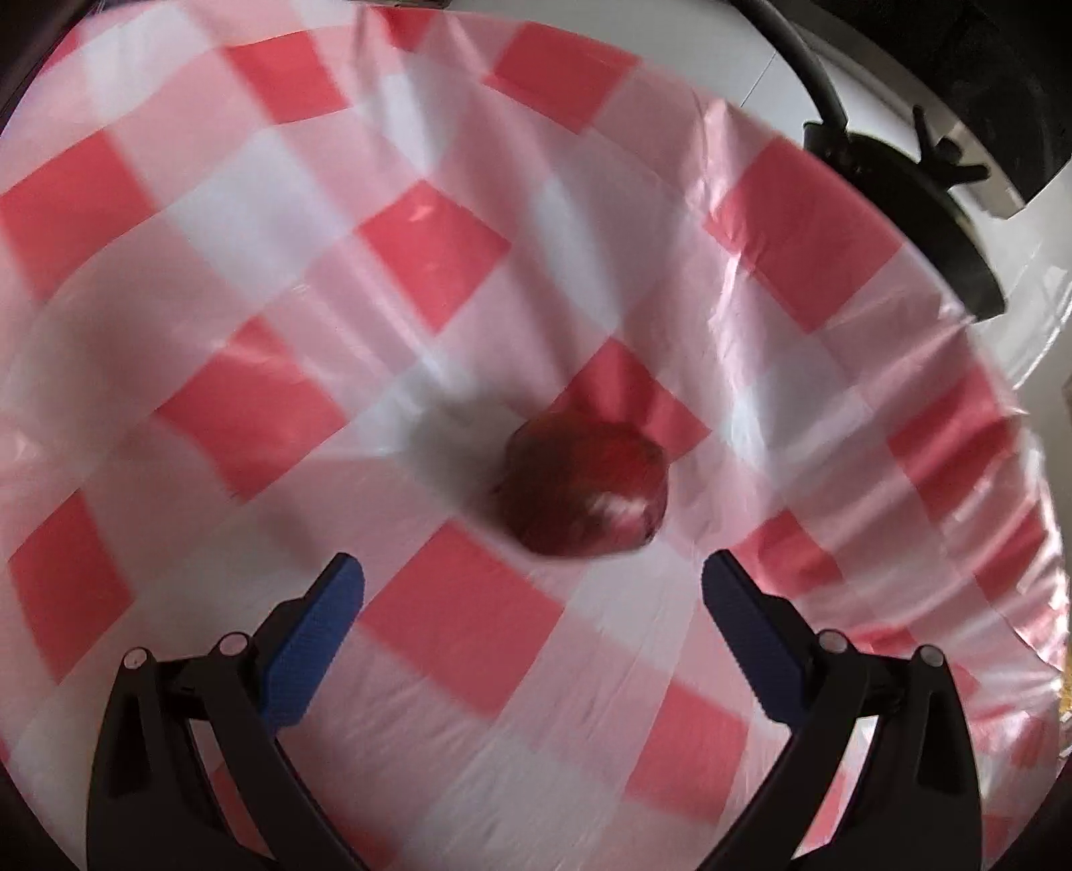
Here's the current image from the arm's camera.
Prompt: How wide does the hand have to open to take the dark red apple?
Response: Around 6.0 cm.

